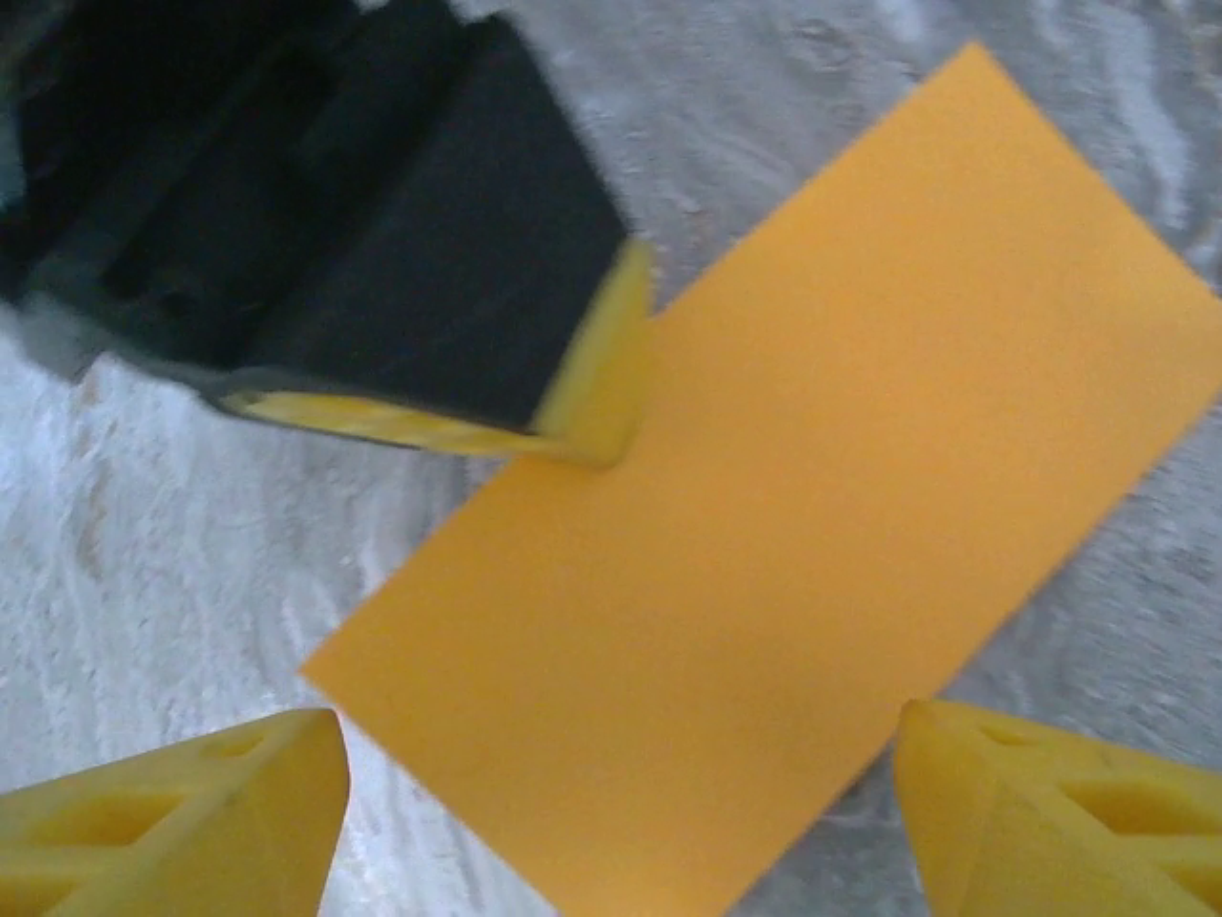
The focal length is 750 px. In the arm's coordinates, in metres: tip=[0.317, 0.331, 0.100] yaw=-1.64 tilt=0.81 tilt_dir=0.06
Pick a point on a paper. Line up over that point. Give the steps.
Paper: at (638, 667)
Where the gripper would land: (653, 740)
Offset right in the image ≈ -0.002 m
Offset up in the image ≈ 0.012 m
Image right, in the arm's axes = (cos(yaw), sin(yaw)) = (cos(-1.64), sin(-1.64)) = (-0.069, -0.998)
Image up, in the arm's axes = (-sin(yaw), cos(yaw)) = (0.998, -0.069)
Move = offset right × image right + offset up × image up = -0.002 × (-0.069, -0.998) + 0.012 × (0.998, -0.069) = (0.012, 0.001) m
Goal = tip + move = (0.317, 0.331) + (0.012, 0.001) = (0.329, 0.332) m
Distance to move = √(0.012² + 0.001²) = 0.012 m
Already lined up (within 0.02 m)? 0.012 < 0.02, so yes
